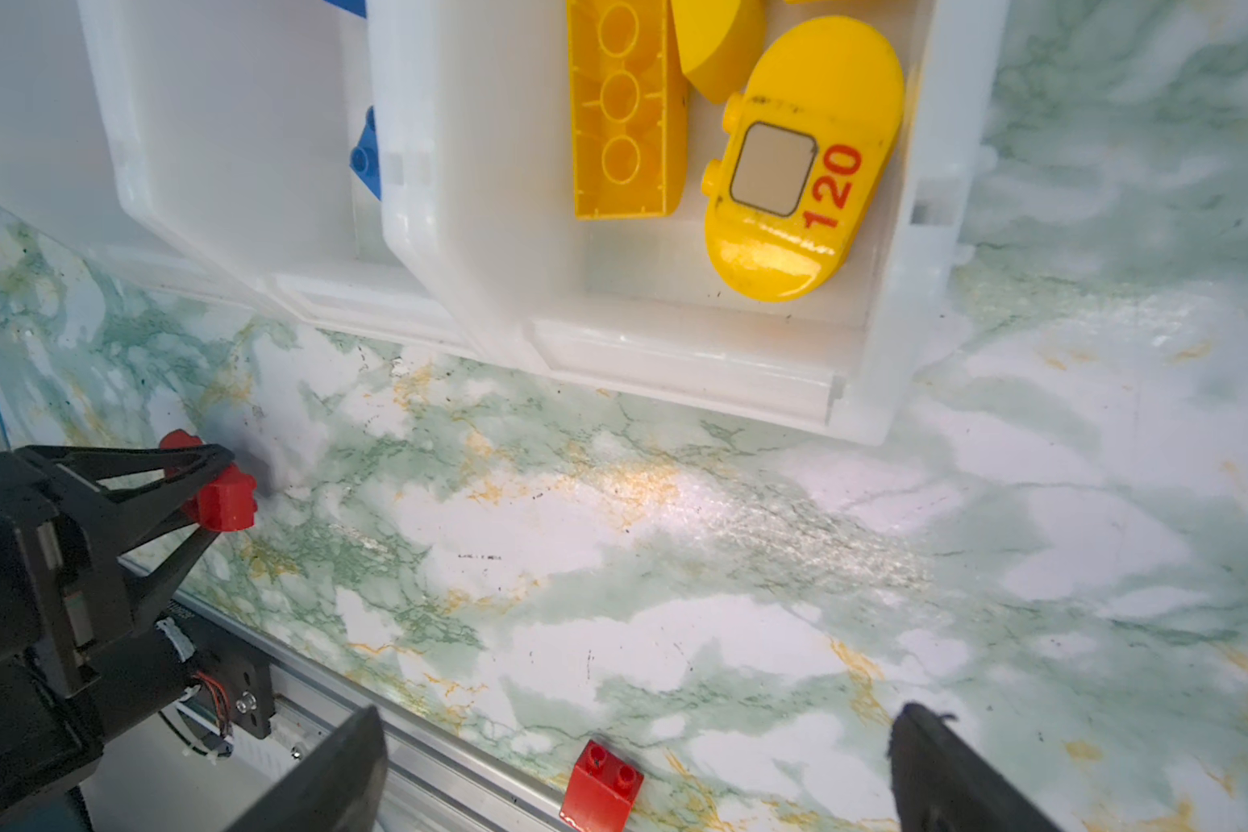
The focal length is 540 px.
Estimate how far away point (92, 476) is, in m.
0.268
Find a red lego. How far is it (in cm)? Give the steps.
Pixel: (605, 781)
Edges: (569, 784), (631, 809)
Size in the image = √((631 − 569)² + (809 − 784)²) = 67 px
Actual size ≈ 3.1 cm
Distance from the camera = focal length × actual size ÷ size in the image = 540 × 3.1 ÷ 67 = 25.0 cm
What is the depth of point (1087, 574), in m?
0.164
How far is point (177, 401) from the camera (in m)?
0.349
